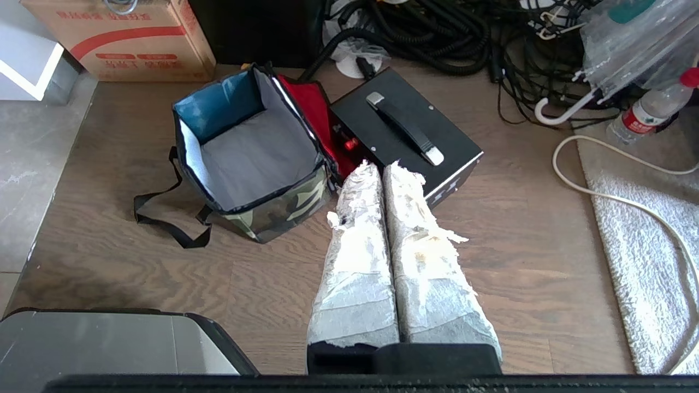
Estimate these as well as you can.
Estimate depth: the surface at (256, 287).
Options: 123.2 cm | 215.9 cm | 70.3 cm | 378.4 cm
70.3 cm
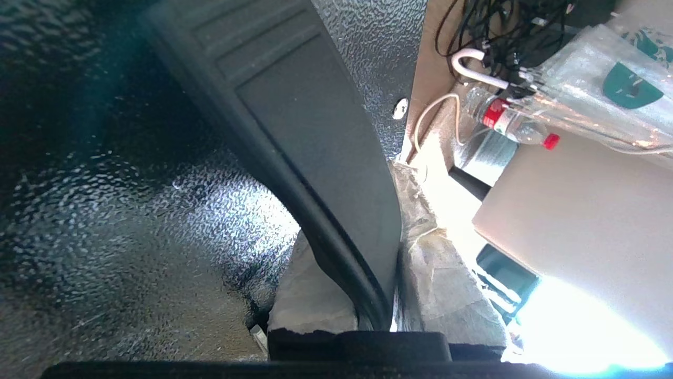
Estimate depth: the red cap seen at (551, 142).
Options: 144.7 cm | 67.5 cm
67.5 cm
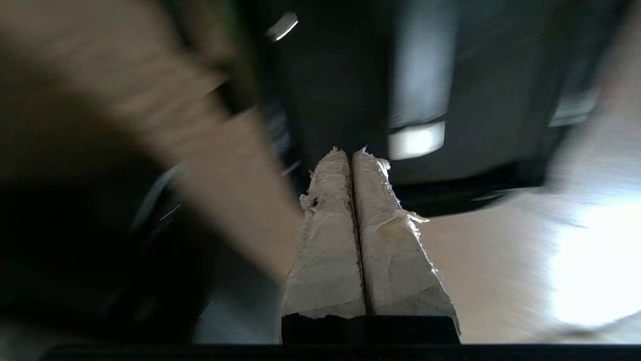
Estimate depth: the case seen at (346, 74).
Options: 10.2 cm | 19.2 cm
19.2 cm
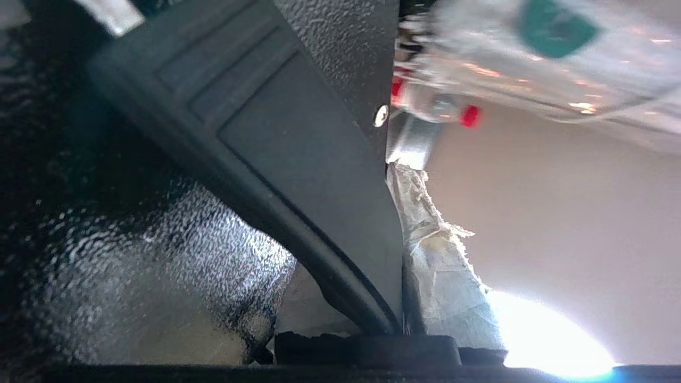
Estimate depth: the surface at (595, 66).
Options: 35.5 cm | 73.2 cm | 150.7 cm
35.5 cm
